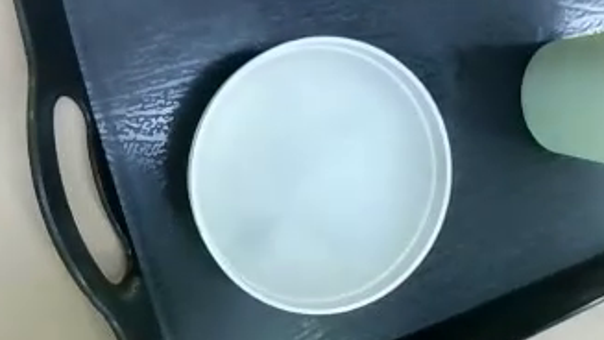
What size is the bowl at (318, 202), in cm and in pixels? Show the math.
Actual size ≈ 11.4 cm
Opposite edges: (319, 37), (319, 315)
Size in the image = 315 - 37 = 278 px
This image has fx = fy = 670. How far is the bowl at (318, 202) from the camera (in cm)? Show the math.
Distance = focal length × actual size / size in the image = 670 × 11.4 / 278 = 27.5 cm
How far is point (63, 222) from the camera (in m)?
0.263
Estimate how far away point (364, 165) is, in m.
0.293
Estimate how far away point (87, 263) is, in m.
0.272
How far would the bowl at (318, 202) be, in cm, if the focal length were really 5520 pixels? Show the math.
Distance = focal length × actual size / size in the image = 5520 × 11.4 / 278 = 226.4 cm
